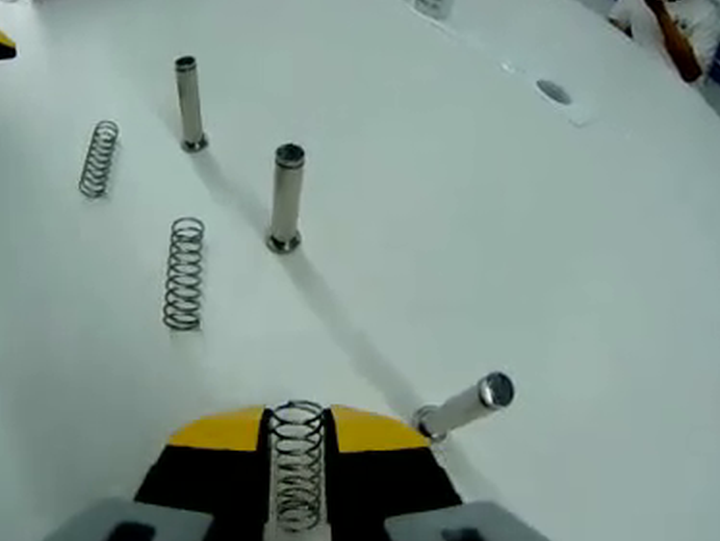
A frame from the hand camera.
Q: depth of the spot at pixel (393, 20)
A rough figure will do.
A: 0.36 m
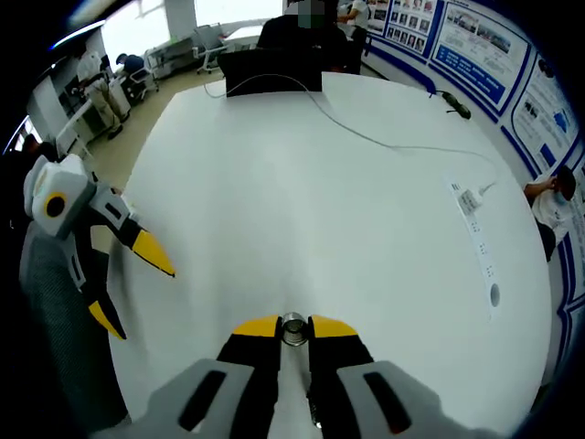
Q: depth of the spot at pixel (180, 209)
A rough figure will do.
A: 0.22 m
